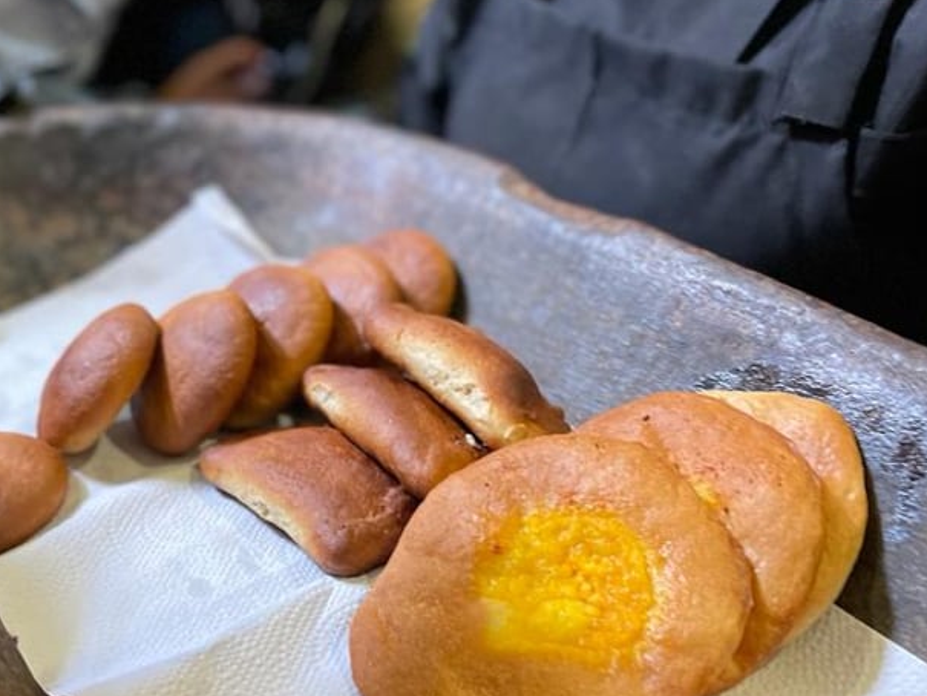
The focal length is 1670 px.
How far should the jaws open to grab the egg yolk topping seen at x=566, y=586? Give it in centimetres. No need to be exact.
5
